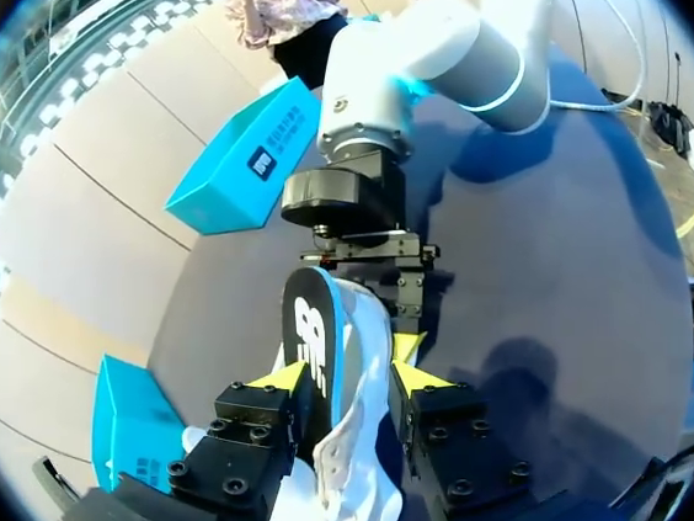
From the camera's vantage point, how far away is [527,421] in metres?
0.141

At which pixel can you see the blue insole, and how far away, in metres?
[307,345], 0.150 metres

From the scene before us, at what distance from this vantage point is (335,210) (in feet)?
0.550

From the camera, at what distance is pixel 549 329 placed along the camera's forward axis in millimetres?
168

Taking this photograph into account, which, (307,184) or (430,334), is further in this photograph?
(430,334)

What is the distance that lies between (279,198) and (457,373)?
438 mm

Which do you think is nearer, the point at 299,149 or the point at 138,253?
the point at 299,149

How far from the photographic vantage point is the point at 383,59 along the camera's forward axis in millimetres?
201

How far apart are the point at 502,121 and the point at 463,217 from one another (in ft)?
0.387

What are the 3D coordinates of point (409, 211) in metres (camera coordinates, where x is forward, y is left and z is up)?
(0.313, -0.077, 0.061)

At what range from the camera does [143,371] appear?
1.495 feet

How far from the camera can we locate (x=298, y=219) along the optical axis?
0.188 metres

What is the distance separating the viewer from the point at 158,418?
0.971 ft

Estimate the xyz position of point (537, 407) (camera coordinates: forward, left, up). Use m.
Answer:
(0.143, -0.153, -0.118)

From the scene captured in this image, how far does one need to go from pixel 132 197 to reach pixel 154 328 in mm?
914

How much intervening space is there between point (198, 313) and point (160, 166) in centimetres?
162.2

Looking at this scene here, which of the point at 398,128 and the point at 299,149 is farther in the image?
the point at 299,149

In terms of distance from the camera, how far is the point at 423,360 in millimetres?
218
